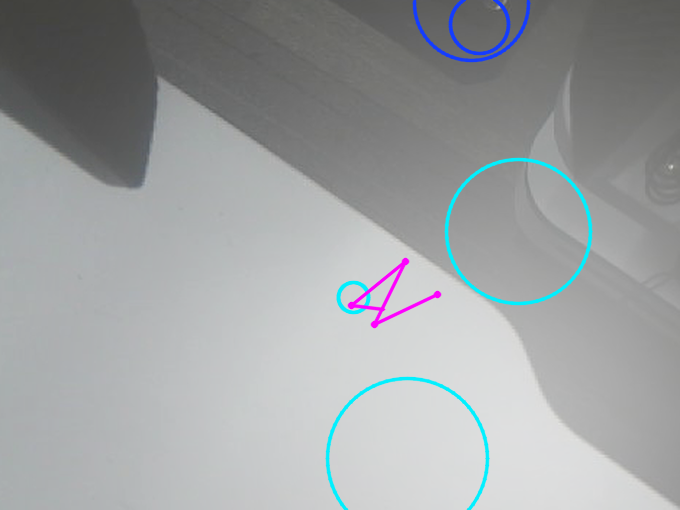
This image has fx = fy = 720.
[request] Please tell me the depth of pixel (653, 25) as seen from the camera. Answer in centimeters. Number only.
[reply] 9.1
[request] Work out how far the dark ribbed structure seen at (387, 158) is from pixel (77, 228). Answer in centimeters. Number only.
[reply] 82.7
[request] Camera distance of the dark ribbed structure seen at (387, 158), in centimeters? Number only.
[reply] 112.5
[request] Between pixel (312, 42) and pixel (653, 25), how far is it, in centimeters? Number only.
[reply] 112.2
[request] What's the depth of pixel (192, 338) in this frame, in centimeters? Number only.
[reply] 32.1
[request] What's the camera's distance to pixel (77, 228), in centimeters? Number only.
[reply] 33.2
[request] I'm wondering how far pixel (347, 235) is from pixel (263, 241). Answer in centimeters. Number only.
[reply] 3.7
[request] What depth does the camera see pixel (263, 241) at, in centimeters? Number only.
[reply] 32.3
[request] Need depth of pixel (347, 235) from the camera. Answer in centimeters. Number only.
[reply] 31.8
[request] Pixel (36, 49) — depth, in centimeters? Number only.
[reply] 8.9
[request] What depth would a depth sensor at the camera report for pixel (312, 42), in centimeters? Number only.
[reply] 116.8
